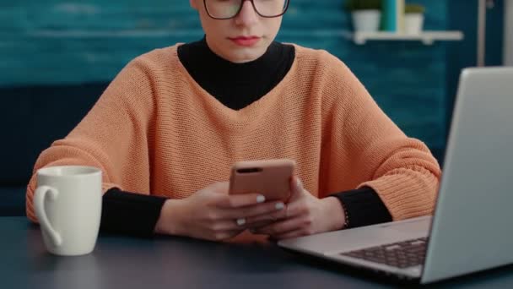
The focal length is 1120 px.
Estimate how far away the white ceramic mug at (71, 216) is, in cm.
136.7
